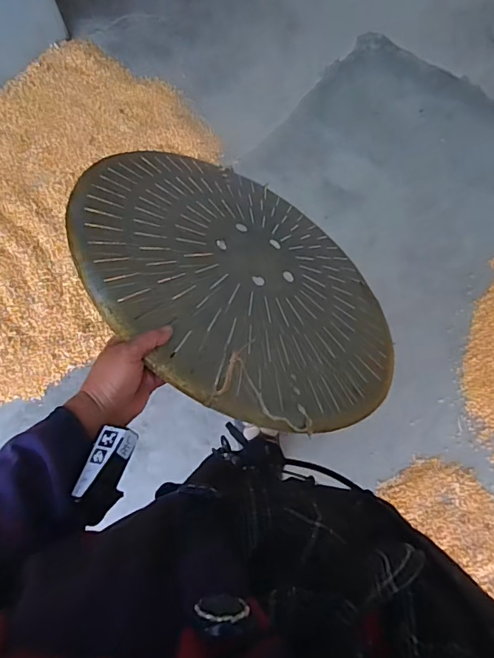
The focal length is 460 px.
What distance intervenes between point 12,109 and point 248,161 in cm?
84.9

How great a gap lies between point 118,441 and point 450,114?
1712 millimetres

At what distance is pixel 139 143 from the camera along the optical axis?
1510mm

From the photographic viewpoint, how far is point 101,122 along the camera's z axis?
5.026ft

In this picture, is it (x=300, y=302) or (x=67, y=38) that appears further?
(x=67, y=38)

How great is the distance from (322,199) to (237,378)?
1.111m

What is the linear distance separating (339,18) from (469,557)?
1.897 meters

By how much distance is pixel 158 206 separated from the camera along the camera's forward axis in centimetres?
63.4

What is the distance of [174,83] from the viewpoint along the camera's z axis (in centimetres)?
161.2

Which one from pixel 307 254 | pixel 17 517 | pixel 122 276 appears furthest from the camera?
pixel 307 254

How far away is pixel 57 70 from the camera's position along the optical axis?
156.5 cm

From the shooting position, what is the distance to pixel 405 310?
1.425 m

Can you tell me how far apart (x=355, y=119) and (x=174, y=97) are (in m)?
0.648

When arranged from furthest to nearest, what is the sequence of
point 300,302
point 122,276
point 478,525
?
point 478,525, point 300,302, point 122,276

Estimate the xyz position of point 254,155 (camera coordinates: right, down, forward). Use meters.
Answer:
(0.026, -0.608, 1.575)

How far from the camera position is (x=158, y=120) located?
1541mm

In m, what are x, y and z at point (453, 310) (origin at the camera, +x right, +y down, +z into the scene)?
(0.614, -0.058, 1.408)

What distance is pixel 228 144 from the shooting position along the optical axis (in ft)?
5.226

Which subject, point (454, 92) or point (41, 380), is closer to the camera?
point (41, 380)

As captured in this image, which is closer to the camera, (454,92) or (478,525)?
(478,525)

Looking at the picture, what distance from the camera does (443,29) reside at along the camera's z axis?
5.743ft

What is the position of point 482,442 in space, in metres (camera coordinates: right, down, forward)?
(0.643, 0.307, 1.325)

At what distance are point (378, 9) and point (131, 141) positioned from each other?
3.687 ft
